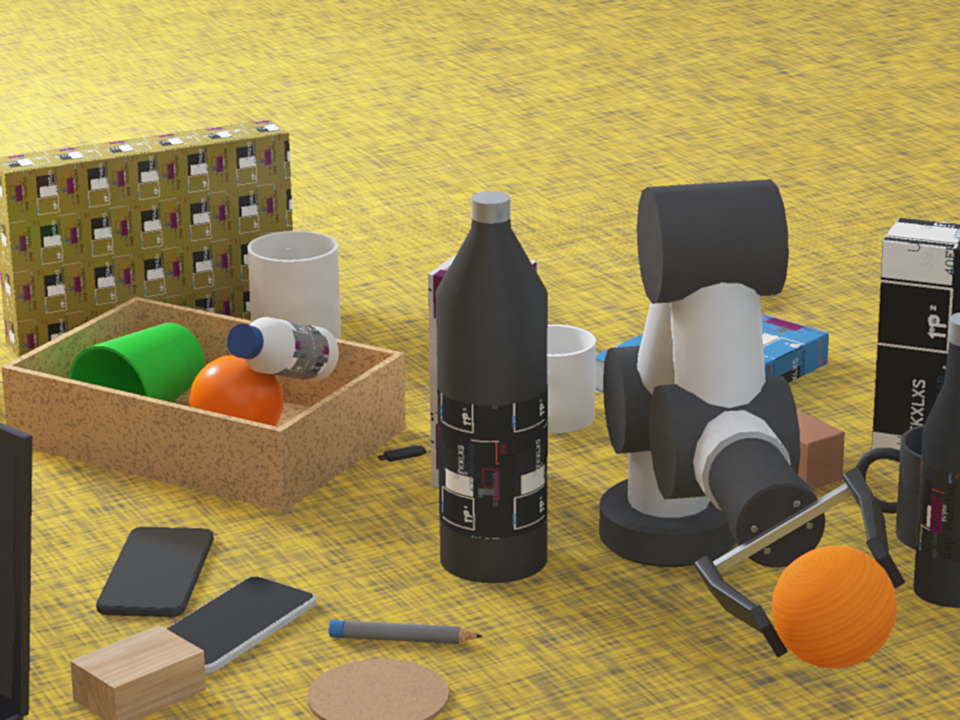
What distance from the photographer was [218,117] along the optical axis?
10.681 ft

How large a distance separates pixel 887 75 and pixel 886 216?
22.83 inches

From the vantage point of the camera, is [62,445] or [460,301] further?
[62,445]

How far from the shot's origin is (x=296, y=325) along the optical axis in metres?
2.26

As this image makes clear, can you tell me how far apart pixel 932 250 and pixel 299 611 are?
636 millimetres

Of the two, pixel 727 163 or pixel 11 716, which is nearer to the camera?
pixel 11 716

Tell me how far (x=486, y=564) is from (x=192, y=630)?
24.4 centimetres

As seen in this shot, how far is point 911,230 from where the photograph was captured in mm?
2234

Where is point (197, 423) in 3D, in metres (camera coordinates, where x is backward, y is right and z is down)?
(-2.194, -0.242, 0.054)

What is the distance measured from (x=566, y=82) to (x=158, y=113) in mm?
541

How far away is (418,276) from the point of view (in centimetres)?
271.0

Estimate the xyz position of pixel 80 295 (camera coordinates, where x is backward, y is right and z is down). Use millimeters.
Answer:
(-2503, -391, -63)

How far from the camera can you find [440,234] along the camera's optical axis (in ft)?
9.29

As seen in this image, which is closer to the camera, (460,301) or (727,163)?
(460,301)

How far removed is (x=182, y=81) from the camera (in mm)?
3411

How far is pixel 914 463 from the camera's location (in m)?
2.08

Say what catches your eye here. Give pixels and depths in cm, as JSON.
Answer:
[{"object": "phone", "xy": [155, 572], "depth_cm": 205.7}, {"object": "box", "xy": [137, 225], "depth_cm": 250.3}]

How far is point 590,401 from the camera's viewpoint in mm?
2336
